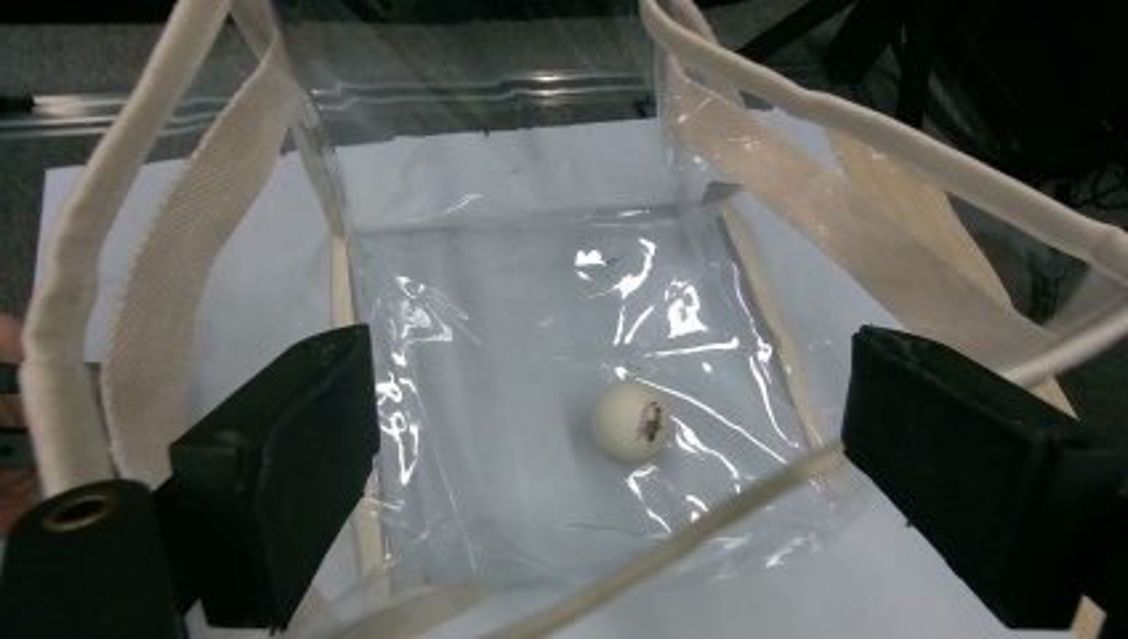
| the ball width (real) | 4.2 centimetres |
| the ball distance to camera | 30.9 centimetres |
